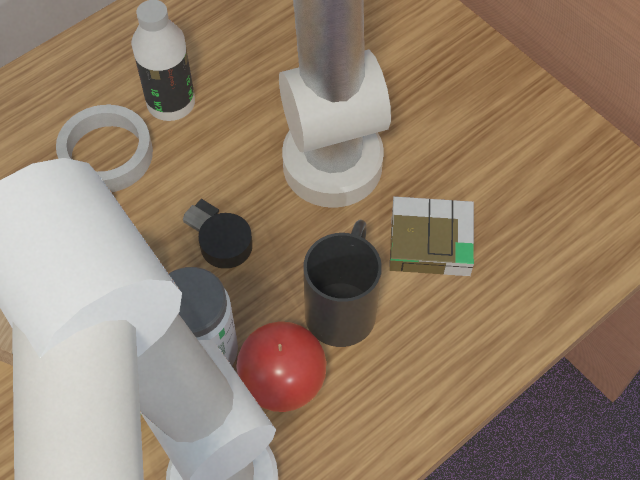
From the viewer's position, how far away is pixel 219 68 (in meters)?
1.114

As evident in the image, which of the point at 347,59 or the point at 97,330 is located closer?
the point at 97,330

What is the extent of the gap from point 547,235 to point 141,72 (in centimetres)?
45.2

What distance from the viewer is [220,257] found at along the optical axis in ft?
3.175

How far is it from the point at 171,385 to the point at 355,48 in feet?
1.348

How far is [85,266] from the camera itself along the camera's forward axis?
0.430m

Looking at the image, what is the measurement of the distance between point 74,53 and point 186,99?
163mm

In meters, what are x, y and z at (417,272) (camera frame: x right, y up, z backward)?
(0.098, -0.033, -0.982)

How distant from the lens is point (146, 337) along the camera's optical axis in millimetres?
476

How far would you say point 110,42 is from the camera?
113.2 centimetres

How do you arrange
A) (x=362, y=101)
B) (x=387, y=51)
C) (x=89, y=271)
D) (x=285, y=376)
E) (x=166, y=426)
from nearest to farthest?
(x=89, y=271) < (x=166, y=426) < (x=285, y=376) < (x=362, y=101) < (x=387, y=51)

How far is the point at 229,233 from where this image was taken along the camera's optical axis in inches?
38.63

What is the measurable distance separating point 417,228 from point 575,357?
79.7 cm

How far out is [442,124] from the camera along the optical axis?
3.526ft

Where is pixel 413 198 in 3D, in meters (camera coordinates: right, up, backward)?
(0.095, 0.042, -0.995)

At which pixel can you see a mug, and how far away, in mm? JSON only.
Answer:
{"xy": [342, 278], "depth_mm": 964}

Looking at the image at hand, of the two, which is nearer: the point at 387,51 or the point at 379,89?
the point at 379,89

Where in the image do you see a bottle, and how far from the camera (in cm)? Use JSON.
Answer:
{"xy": [162, 63], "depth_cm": 99.4}

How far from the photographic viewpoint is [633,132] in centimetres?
120.5
